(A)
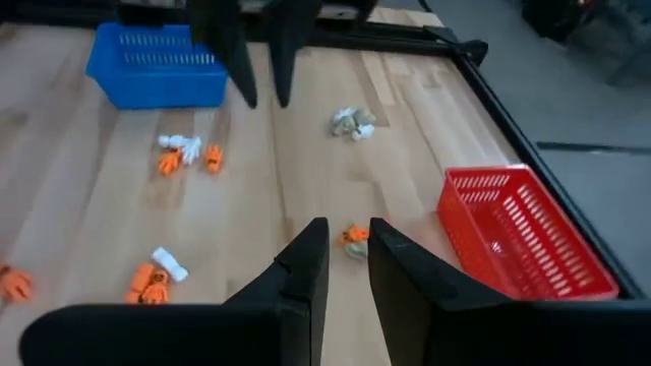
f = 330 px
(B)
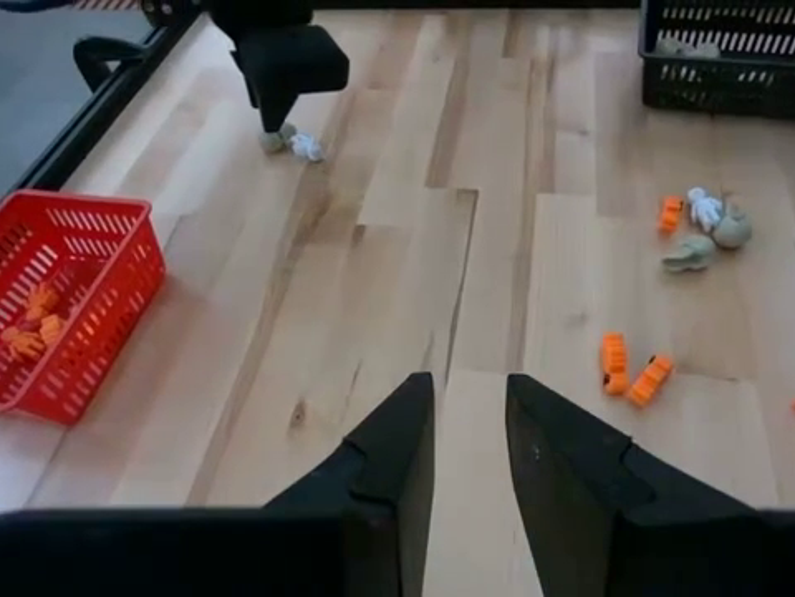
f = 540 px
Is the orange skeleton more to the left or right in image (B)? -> right
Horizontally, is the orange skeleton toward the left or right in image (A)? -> left
